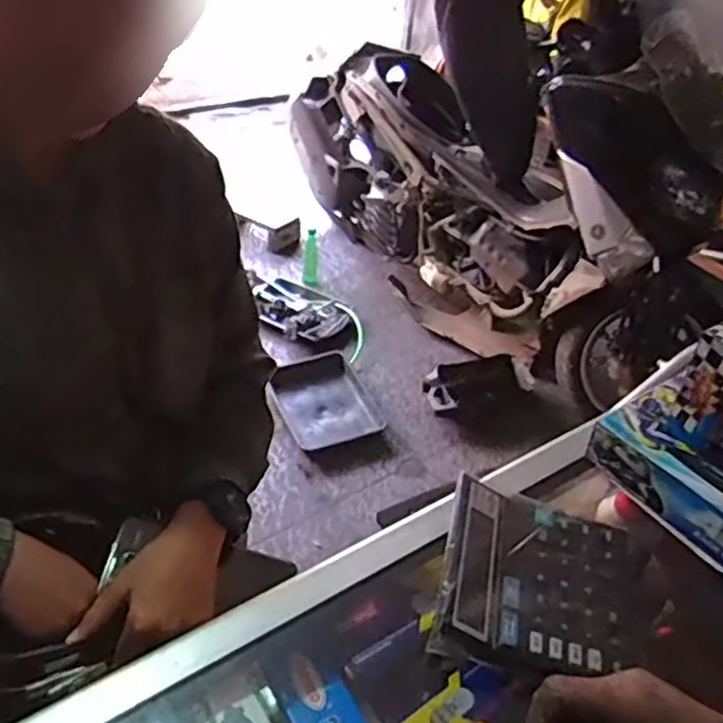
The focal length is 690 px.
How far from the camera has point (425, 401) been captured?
197.9 centimetres

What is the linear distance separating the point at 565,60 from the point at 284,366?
122.3 cm

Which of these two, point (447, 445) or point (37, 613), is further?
point (447, 445)

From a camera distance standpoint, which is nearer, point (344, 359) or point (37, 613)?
point (37, 613)

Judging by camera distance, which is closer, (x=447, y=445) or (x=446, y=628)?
(x=446, y=628)

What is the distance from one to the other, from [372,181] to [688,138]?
1071mm

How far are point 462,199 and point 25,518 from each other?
1.708 m

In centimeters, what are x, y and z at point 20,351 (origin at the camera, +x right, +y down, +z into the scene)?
(-25.9, -0.8, 52.5)

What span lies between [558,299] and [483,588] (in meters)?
1.532

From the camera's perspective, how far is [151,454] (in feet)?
1.965

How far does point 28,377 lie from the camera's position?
1.756 ft

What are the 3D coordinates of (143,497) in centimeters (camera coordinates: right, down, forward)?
(-19.0, 11.8, 60.4)

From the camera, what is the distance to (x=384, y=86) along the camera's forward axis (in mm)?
2170

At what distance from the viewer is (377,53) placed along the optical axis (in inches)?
90.33

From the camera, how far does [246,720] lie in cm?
43.2

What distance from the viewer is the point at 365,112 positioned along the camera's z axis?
7.301ft

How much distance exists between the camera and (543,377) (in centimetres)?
213.0

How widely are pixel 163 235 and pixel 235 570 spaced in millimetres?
305

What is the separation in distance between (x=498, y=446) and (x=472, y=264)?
1.887 feet

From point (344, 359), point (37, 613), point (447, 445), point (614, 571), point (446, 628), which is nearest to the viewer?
point (446, 628)

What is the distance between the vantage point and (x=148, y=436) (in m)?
0.599

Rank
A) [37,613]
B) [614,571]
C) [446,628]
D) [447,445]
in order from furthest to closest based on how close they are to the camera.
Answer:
[447,445], [37,613], [614,571], [446,628]

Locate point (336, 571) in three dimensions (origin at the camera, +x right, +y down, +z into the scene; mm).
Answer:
(-18, 147, 488)
